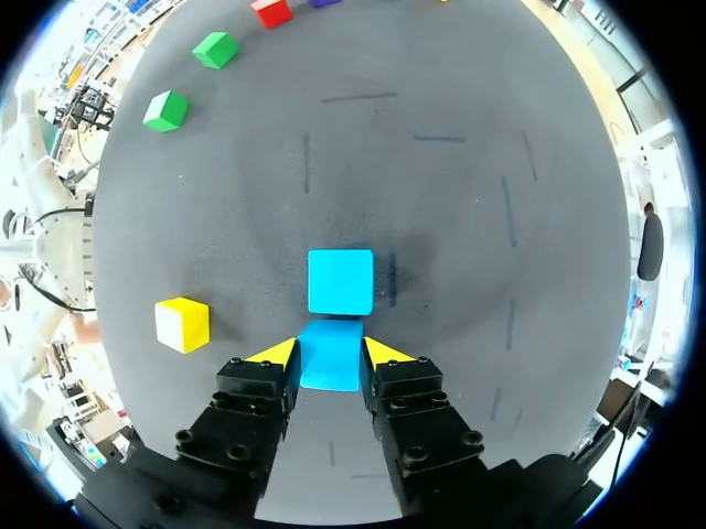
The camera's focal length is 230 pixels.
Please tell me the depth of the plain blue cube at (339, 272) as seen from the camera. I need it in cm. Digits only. 11
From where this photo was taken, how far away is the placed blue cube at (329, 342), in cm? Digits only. 10
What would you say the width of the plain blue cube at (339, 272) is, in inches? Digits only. 1
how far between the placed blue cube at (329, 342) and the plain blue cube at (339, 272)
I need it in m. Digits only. 0.03
